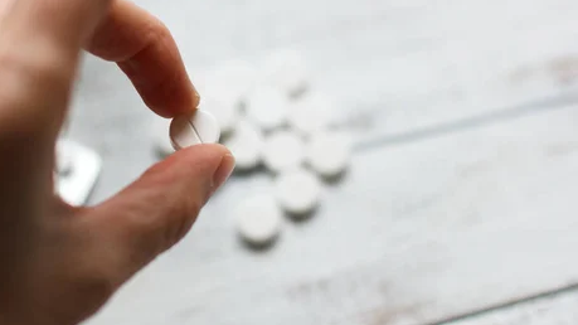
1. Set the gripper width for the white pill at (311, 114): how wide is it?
0.4 inches.
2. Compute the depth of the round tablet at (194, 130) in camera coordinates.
8.2 inches.
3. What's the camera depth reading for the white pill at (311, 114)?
10.0 inches.
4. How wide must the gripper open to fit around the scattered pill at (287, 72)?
0.4 inches.
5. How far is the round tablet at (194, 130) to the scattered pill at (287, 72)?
2.1 inches.
